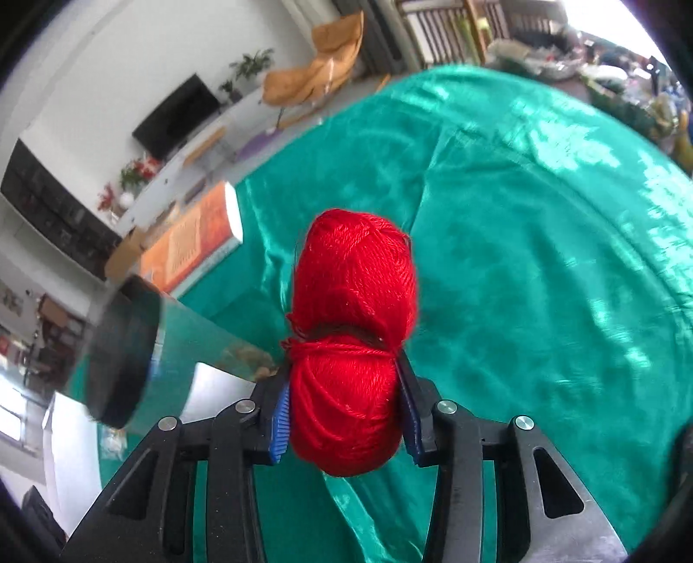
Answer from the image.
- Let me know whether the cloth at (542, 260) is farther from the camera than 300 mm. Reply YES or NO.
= NO.
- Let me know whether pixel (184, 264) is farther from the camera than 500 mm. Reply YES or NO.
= NO.
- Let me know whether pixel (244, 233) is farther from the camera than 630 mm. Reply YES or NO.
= NO.
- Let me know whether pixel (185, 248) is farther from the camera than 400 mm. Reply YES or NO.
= NO.
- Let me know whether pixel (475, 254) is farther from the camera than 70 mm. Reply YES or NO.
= YES.
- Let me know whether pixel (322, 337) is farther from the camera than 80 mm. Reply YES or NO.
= YES.
